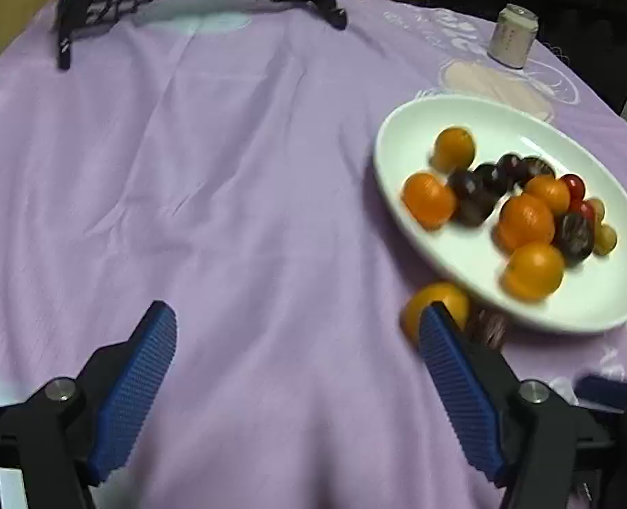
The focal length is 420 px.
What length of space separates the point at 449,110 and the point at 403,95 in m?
0.073

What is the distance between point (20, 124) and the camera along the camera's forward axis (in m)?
0.298

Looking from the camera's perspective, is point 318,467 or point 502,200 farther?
point 502,200

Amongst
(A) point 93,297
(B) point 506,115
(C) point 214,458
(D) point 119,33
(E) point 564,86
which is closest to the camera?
(C) point 214,458

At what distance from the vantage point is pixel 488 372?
0.286ft

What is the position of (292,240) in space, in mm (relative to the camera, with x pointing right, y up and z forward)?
(-13, 9, 266)

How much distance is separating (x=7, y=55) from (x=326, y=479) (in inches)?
21.56

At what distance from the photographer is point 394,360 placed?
8.86 inches

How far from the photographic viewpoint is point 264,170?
302 millimetres

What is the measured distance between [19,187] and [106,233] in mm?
89

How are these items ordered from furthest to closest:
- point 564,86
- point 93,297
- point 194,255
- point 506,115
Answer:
1. point 564,86
2. point 506,115
3. point 194,255
4. point 93,297

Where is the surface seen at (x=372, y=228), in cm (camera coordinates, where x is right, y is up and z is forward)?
(4.0, 1.7, 28.5)

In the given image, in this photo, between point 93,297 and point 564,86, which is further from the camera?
point 564,86

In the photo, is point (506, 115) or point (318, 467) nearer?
point (318, 467)

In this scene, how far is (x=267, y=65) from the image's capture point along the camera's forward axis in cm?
42.0

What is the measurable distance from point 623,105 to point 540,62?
1.195 m

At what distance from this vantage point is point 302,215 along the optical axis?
0.282 metres

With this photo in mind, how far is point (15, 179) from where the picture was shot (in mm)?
256

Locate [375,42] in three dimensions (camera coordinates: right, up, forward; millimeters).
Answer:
(86, 283, 514)

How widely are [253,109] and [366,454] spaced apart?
0.953ft

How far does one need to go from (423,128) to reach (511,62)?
1.114ft

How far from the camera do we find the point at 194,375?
0.197m

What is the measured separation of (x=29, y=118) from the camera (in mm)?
306
